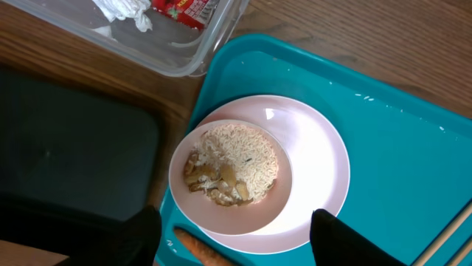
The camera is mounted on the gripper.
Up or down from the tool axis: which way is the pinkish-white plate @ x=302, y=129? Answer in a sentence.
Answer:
The gripper should go down.
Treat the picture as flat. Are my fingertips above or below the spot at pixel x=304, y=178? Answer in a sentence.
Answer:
In the picture, the fingertips are below the spot at pixel x=304, y=178.
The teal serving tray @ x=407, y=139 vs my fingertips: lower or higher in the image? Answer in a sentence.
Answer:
In the image, the teal serving tray @ x=407, y=139 appears higher than the fingertips.
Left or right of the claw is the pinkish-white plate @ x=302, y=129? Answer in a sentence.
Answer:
Pretty sure it's right.
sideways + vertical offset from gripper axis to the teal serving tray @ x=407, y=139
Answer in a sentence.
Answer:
Move the gripper 19.6 cm to the right and 5.3 cm down.
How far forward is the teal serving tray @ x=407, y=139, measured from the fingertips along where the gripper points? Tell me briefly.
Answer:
Roughly 17.1 cm.
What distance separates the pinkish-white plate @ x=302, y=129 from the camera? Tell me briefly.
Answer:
Looks like 26.1 cm.
